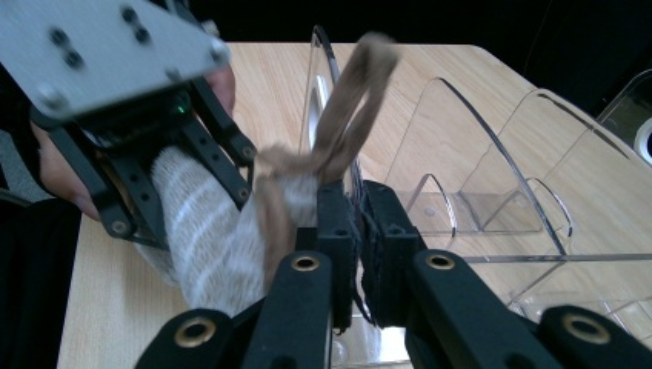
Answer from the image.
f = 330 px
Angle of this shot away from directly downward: 45°
